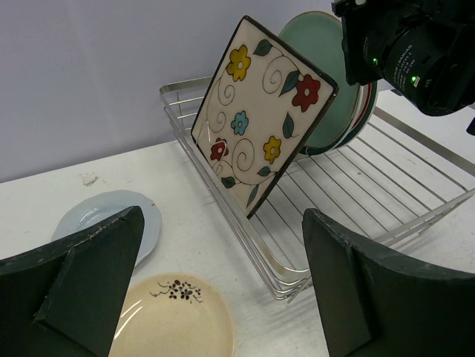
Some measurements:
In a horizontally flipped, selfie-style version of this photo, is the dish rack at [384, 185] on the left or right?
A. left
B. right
A.
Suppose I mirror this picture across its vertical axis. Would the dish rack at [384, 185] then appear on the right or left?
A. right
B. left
B.
